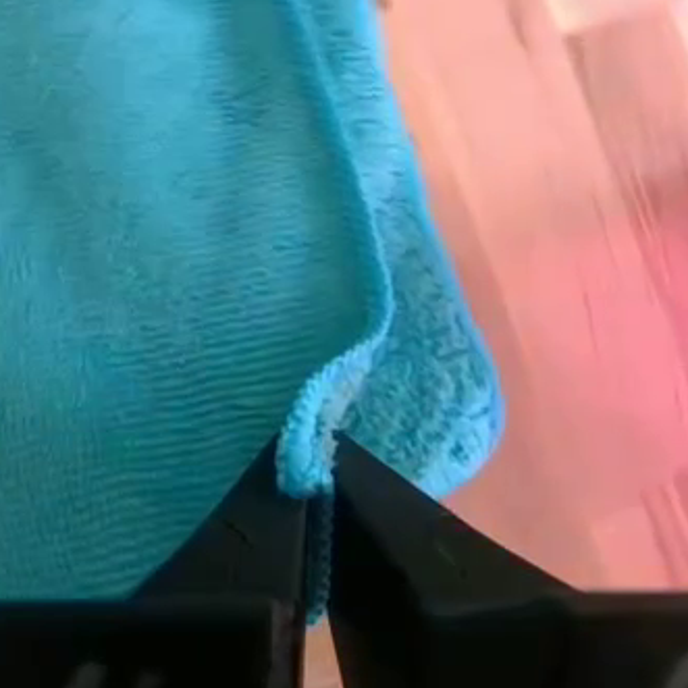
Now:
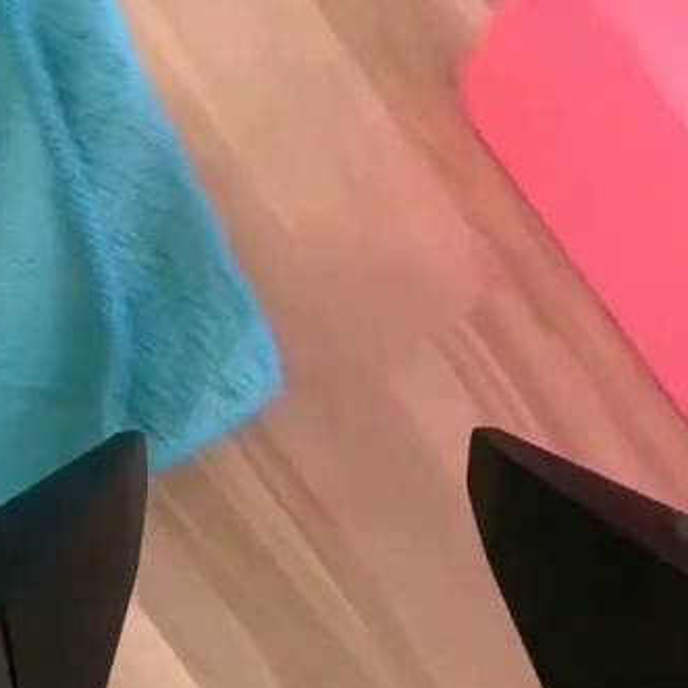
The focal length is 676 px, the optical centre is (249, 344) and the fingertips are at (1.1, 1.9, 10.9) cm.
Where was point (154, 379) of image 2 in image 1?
[382, 428]
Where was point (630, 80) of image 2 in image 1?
out of view
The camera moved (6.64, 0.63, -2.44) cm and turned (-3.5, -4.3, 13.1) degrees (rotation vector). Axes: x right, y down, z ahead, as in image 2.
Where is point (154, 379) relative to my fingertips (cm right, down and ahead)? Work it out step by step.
In image 1: (382, 428)
Lens distortion: small
Corrected for the turn = (382, 428) rotated by (3.5, 4.3, -13.1) degrees = (446, 349)
Disparity in x = 446 − 154 = 292 px
Pixels from centre = 446 − 249 = 197 px
Depth = (focal length × move right − pixels from centre × move ahead) / disparity = (676 × 6.64 − 197 × (-2.44)) / 292 = (4488.64 − (-480.68)) / 292 = 4969.32 / 292 = 17.0 cm
Right of the camera = (x − centre x) × depth / focal length = (154 − 249) × 17.0 / 676 = -2.4 cm
Down from the camera = (y − centre y) × depth / focal length = (379 − 344) × 17.0 / 676 = 0.9 cm
Offset = (right, down, depth) − fingertips = (-2.4, 0.9, 17.0) − (1.1, 1.9, 10.9) = (-3.5, -1.0, 6.1) cm
Would the fingertips close on that exact spot? no
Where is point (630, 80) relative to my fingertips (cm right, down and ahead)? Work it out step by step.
In image 1: out of view, so can't triangulate
Depth by eye ≈ 13.0 cm
Right of the camera = (x − centre x) × depth / focal length = (630 − 249) × 13.0 / 676 = 7.3 cm
Down from the camera = (y − centre y) × depth / focal length = (80 − 344) × 13.0 / 676 = -5.1 cm
Offset = (right, down, depth) − fingertips = (7.3, -5.1, 13.0) − (1.1, 1.9, 10.9) = (6.2, -7.0, 2.1) cm
Would the fingertips close on that exact spot? no
